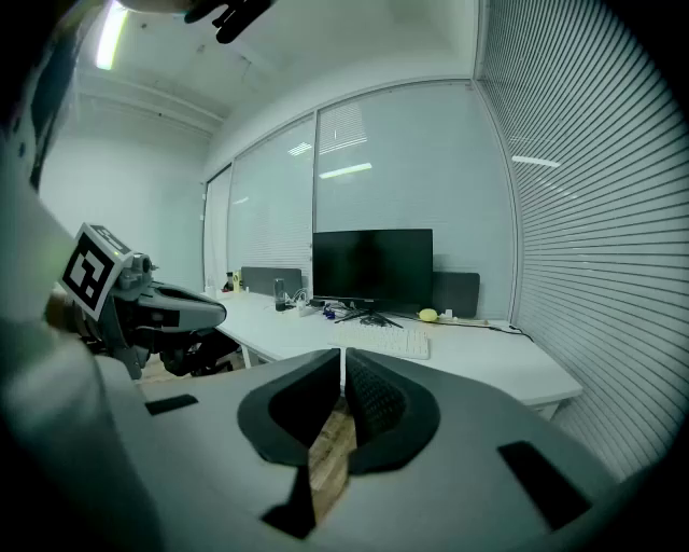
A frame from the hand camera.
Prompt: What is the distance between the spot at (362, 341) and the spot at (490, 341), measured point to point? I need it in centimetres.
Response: around 53.8 centimetres

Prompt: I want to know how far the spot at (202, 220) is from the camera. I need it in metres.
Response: around 2.262 metres

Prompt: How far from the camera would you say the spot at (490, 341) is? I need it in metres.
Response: around 0.505 metres

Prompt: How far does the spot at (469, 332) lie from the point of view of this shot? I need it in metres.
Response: around 0.603 metres

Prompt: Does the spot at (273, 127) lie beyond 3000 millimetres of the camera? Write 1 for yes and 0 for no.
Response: 0

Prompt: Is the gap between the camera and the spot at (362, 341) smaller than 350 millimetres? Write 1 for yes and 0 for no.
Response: 0

